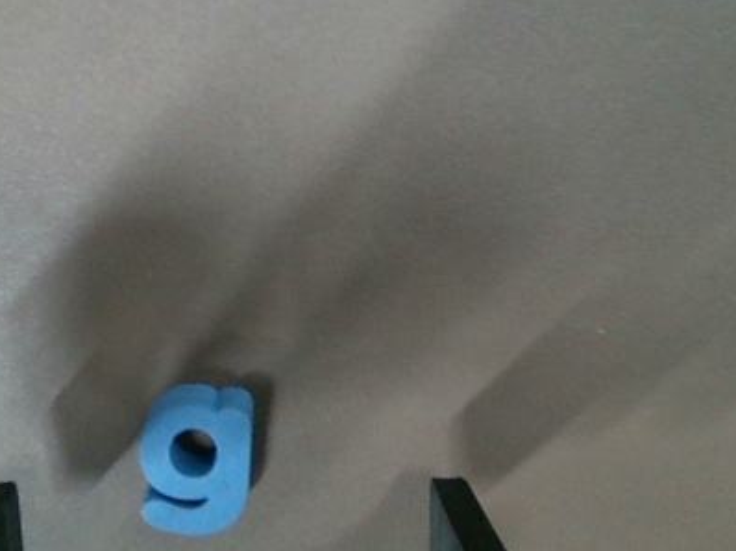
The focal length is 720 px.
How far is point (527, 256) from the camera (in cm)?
14.4
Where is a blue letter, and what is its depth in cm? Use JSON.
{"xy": [198, 437], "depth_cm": 15.8}
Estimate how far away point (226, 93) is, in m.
0.136
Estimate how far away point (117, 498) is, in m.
0.164
